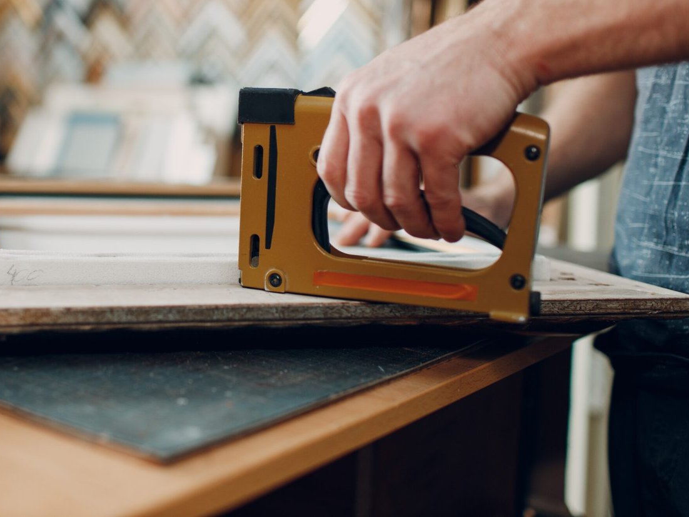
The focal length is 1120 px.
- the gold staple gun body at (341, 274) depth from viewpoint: 64.9 centimeters
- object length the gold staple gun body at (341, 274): 17.5 centimeters
